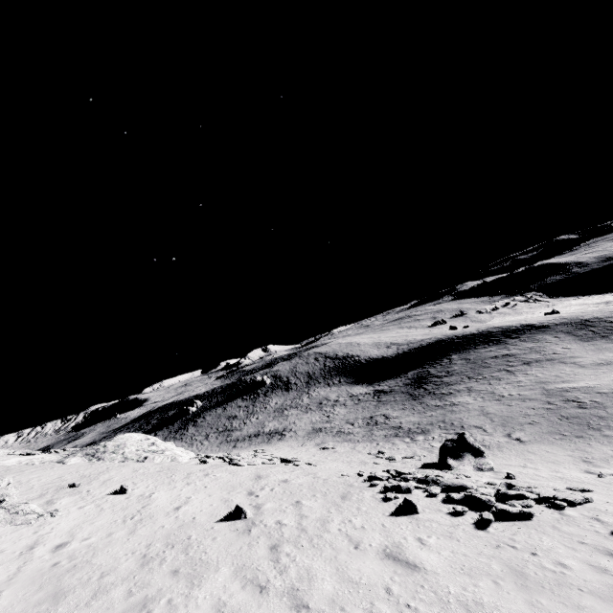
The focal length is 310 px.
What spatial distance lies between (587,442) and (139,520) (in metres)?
28.2

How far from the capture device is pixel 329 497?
553 inches

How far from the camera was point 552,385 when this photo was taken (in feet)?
114

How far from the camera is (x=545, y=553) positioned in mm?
8570

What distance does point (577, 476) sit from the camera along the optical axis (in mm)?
16969

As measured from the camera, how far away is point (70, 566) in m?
9.45

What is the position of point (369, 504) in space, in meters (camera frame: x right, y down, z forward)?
(2.66, 8.39, 13.00)

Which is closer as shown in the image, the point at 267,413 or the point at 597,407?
the point at 597,407

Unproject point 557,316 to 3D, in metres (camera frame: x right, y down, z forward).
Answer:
(54.81, 2.19, 66.81)

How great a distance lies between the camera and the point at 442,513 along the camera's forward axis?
38.1 feet

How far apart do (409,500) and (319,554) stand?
4.56 meters

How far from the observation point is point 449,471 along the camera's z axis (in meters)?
18.8

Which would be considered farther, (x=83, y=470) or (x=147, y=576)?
(x=83, y=470)

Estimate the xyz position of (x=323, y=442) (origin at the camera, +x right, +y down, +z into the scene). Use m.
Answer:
(2.29, 18.68, 41.94)

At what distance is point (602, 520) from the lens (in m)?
10.2

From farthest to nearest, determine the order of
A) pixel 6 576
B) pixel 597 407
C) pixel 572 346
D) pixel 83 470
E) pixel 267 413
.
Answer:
pixel 267 413 → pixel 572 346 → pixel 597 407 → pixel 83 470 → pixel 6 576

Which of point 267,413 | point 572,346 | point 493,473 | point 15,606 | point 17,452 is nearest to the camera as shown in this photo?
point 15,606

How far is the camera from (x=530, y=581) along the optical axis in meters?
7.42

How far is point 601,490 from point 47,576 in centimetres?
2205

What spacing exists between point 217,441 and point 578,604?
223 feet

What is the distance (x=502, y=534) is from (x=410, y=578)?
402 centimetres

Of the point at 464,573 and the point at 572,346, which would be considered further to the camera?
the point at 572,346

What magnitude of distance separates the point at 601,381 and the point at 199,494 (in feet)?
131
